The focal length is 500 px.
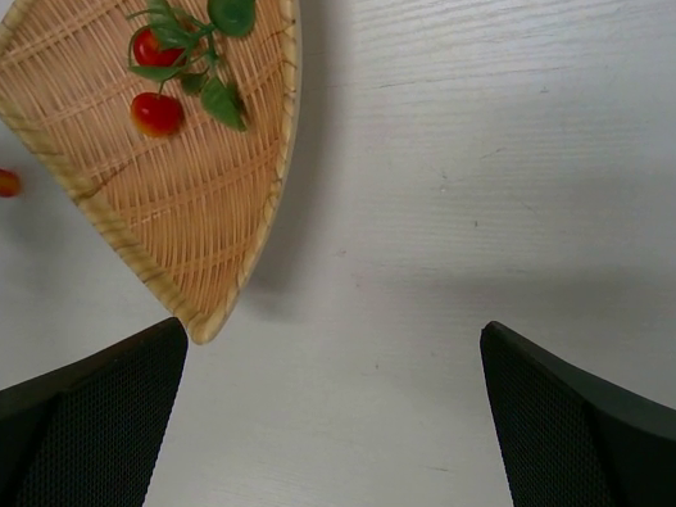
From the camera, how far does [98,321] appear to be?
404 millimetres

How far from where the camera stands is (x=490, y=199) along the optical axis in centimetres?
24.6

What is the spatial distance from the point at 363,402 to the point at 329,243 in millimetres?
106

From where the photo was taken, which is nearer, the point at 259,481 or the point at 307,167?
the point at 307,167

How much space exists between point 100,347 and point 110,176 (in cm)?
16.5

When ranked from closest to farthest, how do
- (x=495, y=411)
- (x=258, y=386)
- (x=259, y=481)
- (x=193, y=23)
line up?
1. (x=495, y=411)
2. (x=193, y=23)
3. (x=258, y=386)
4. (x=259, y=481)

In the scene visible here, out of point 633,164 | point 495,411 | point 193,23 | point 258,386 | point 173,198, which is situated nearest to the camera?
point 495,411

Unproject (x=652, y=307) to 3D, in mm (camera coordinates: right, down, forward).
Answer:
(147, 25, 228)

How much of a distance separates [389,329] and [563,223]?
0.369 ft

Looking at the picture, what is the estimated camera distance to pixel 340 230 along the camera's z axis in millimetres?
286

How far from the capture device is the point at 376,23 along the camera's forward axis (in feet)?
0.801

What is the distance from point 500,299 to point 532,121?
9.0cm

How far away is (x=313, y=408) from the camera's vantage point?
33.6 centimetres

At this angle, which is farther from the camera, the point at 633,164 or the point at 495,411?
the point at 633,164

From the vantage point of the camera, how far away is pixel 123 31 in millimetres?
294

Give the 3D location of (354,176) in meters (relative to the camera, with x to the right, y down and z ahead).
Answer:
(0.009, -0.041, 0.273)

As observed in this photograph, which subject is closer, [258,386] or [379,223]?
[379,223]

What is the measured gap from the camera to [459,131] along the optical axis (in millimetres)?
242

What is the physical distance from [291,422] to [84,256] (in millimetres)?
202

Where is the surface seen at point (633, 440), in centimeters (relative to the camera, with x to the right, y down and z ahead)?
(4.0, 2.5, 6.5)

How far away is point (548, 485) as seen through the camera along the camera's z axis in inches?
3.72

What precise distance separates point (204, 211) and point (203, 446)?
0.207m

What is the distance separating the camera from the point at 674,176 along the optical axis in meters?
0.210
